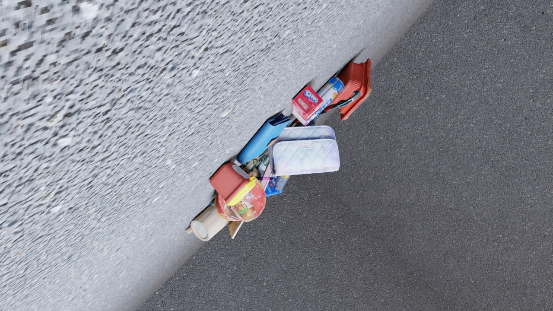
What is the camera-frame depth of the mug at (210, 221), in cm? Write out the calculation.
Edge pixels: (187, 233), (215, 208)
Physical span across the line of sight ≈ 12.2 cm
Apparent span = √((215 - 187)² + (233 - 208)²) = 38 px
Focal length ≈ 400 px
Distance from the camera = focal length × physical span / apparent span = 400 × 12.2 / 38 = 128.4 cm
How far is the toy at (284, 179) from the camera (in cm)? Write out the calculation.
Edge pixels: (315, 117), (279, 190)
Physical span across the line of sight ≈ 28.2 cm
Apparent span = √((315 - 279)² + (190 - 117)²) = 81 px
Distance from the camera = focal length × physical span / apparent span = 400 × 28.2 / 81 = 139.3 cm
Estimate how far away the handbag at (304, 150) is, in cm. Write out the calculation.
Edge pixels: (268, 150), (338, 150)
Physical span across the line of sight ≈ 19.7 cm
Apparent span = 338 - 268 = 70 px
Distance from the camera = focal length × physical span / apparent span = 400 × 19.7 / 70 = 112.6 cm
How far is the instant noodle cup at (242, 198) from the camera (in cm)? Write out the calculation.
Edge pixels: (219, 213), (263, 189)
Physical span across the line of sight ≈ 14.4 cm
Apparent span = √((263 - 219)² + (213 - 189)²) = 50 px
Distance from the camera = focal length × physical span / apparent span = 400 × 14.4 / 50 = 115.2 cm
